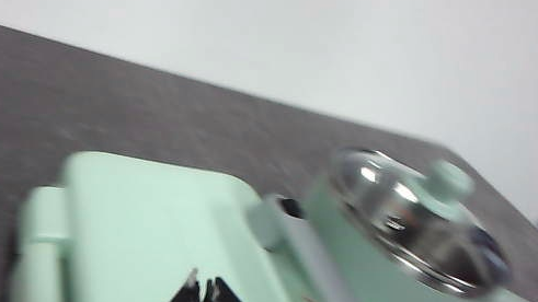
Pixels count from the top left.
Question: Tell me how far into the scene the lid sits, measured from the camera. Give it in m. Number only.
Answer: 0.38

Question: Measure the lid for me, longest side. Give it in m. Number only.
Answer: 0.15

